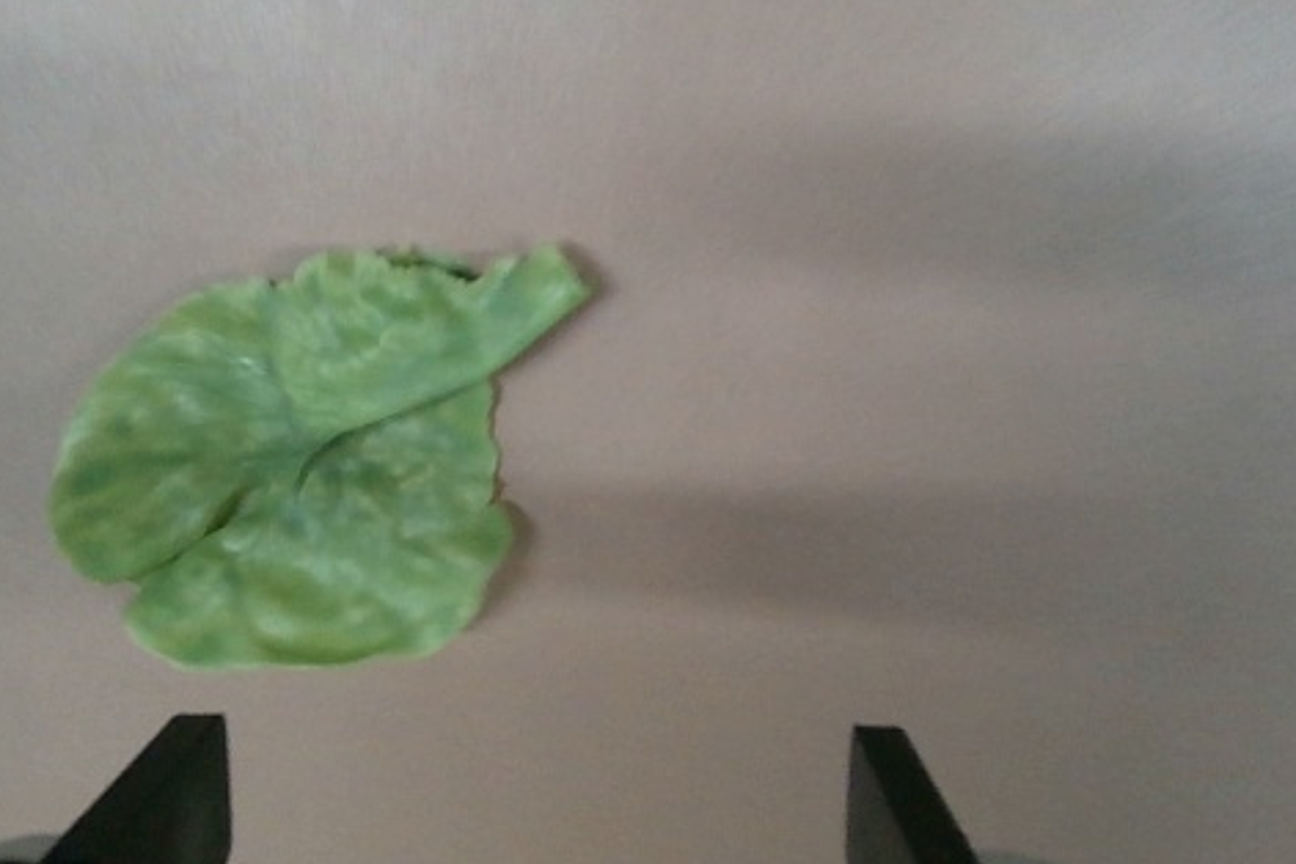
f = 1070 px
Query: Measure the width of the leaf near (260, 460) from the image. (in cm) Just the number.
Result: 10.2
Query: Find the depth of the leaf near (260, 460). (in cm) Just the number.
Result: 26.1
